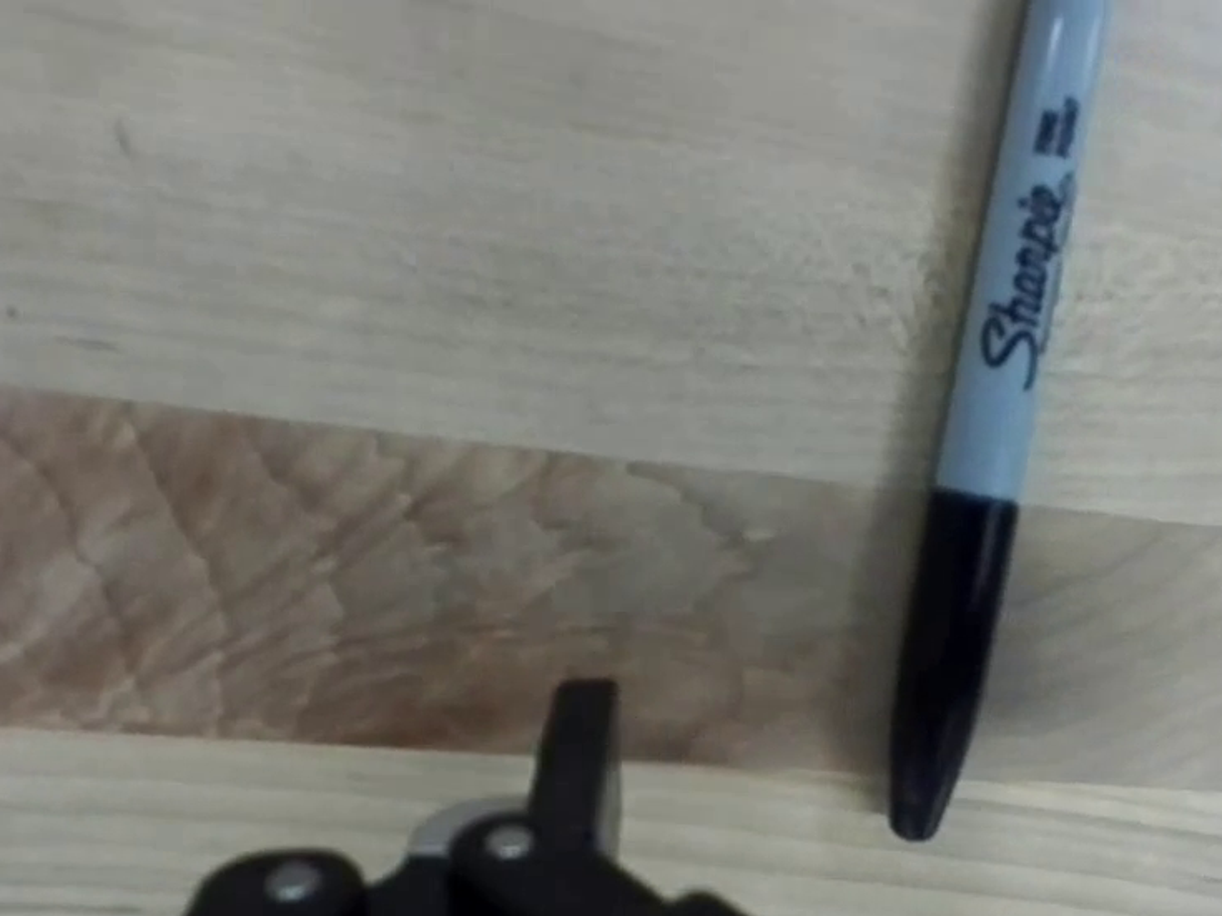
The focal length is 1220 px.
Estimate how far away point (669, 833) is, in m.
0.178
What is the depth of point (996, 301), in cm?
16.6
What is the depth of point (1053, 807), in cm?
19.2
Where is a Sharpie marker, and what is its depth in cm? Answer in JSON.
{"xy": [995, 416], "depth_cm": 16.7}
